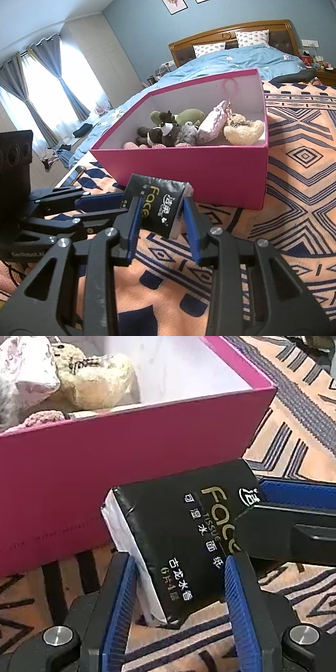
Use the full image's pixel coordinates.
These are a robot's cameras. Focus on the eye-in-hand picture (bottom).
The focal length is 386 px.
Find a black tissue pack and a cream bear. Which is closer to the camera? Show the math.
Black tissue pack: pixel (190, 537), depth ≈ 12.8 cm
Cream bear: pixel (95, 374), depth ≈ 27.0 cm
Depths: 12.8 < 27.0
Closer to the camera: black tissue pack
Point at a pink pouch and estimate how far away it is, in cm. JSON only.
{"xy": [24, 359], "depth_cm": 25.5}
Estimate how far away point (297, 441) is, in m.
0.381
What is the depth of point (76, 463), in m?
0.165
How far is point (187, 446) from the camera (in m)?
0.204
